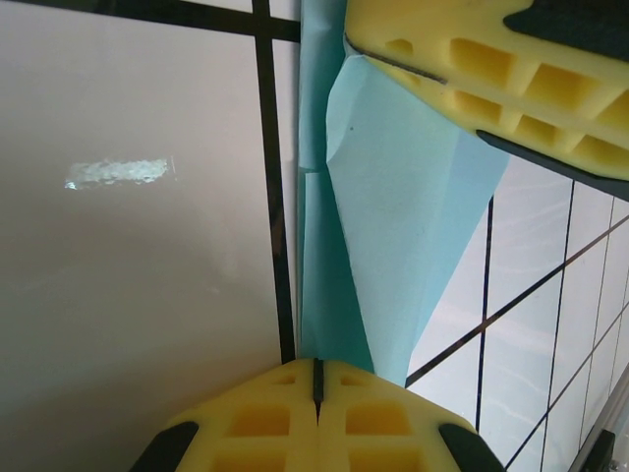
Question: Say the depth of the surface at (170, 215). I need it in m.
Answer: Around 0.07m.

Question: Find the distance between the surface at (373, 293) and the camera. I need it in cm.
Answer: That's 10cm.

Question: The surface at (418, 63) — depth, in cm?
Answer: It's roughly 7cm from the lens.

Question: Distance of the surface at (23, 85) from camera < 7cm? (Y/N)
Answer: Y.

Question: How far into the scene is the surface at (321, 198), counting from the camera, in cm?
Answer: Roughly 9cm from the viewpoint.

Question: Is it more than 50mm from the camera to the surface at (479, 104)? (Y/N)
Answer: Y.

